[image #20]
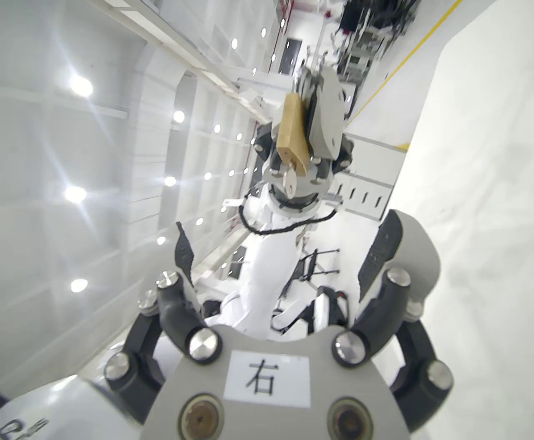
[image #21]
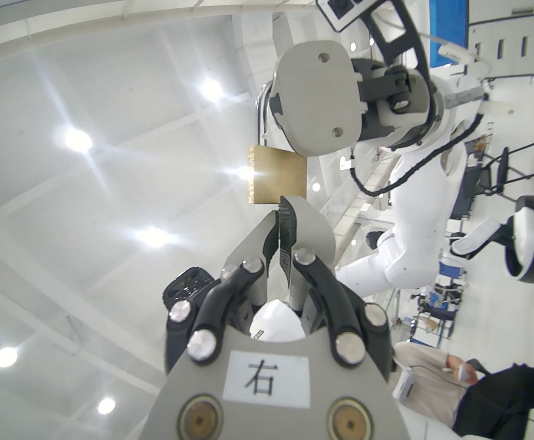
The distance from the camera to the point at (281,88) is 0.108 m.
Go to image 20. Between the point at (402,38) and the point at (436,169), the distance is 4.383 m.
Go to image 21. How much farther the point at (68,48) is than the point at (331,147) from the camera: 1.770 m.
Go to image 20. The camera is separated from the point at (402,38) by 3.094 m.
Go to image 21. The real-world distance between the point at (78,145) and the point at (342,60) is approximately 3.029 m.
